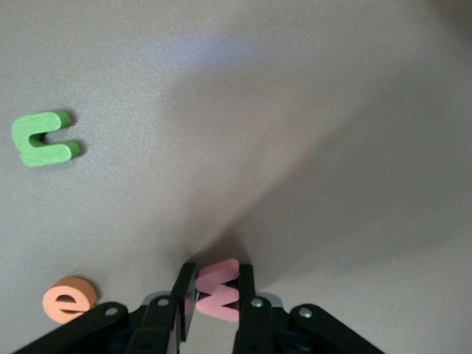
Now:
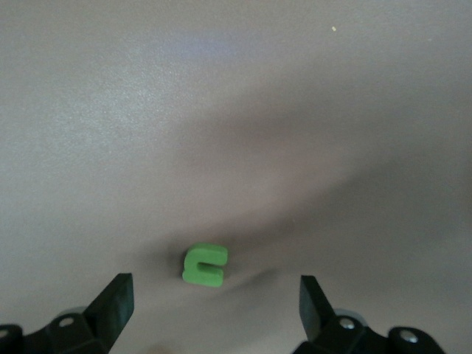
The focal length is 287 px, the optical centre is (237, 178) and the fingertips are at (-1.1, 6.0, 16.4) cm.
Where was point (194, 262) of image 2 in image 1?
[24, 136]
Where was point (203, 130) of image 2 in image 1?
out of view
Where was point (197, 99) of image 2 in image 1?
out of view
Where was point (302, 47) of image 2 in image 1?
out of view
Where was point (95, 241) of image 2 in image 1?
out of view
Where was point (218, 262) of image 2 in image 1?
[51, 128]
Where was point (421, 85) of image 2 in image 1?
out of view
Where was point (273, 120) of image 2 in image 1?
out of view
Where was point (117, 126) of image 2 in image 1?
out of view
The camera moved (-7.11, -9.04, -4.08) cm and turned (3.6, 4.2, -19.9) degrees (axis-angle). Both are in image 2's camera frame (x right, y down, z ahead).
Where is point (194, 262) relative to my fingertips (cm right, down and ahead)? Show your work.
Same point in image 1: (24, 136)
Lens distortion: small
Without the rotation = (24, 136) rotated by (-3.6, -4.2, 19.9) degrees = (19, 76)
Disparity in y = 76 - 262 = -186 px
Pixels from centre = 76 - 178 = -102 px
Depth = (focal length * move down - pixels from centre * move ahead) / disparity = (287 * (-9.04) - (-102) * (-4.08)) / (-186) = (-2594.48 - 416.16) / (-186) = -3010.64 / (-186) = 16.2 cm
Right of the camera = (x - centre x) * depth / focal length = (194 - 237) * 16.2 / 287 = -2.4 cm
Down from the camera = (y - centre y) * depth / focal length = (262 - 178) * 16.2 / 287 = 4.7 cm
From the fingertips = (right, down, depth) - fingertips = (-2.4, 4.7, 16.2) - (-1.1, 6.0, 16.4) = (-1.3, -1.3, -0.2) cm
Would closing now pinch that exact spot? maybe
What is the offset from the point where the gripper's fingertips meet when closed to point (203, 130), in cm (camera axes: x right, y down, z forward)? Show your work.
Same point in image 1: out of view, so can't triangulate
Depth by eye: about 15.8 cm
Right of the camera = (x - centre x) * depth / focal length = (203 - 237) * 15.8 / 287 = -1.9 cm
Down from the camera = (y - centre y) * depth / focal length = (130 - 178) * 15.8 / 287 = -2.6 cm
From the fingertips = (right, down, depth) - fingertips = (-1.9, -2.6, 15.8) - (-1.1, 6.0, 16.4) = (-0.8, -8.6, -0.6) cm
Would closing now pinch that exact spot? no
